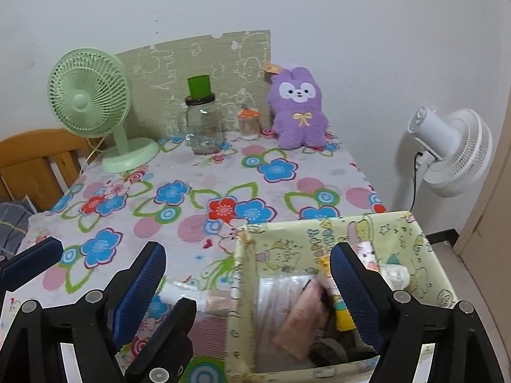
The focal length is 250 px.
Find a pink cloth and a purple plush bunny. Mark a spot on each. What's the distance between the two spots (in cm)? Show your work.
Pink cloth: pixel (300, 319), depth ≈ 21.7 cm
Purple plush bunny: pixel (300, 109), depth ≈ 55.6 cm
Gap in the image plane ≈ 31.1 cm
Depth gap = 55.6 − 21.7 = 33.9 cm
Total distance = √(gap in the image plane² + depth gap²) = √(31.1² + 33.9²) = 46.0 cm
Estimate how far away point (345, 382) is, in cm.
11.8
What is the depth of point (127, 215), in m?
0.427
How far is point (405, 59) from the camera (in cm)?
58.3
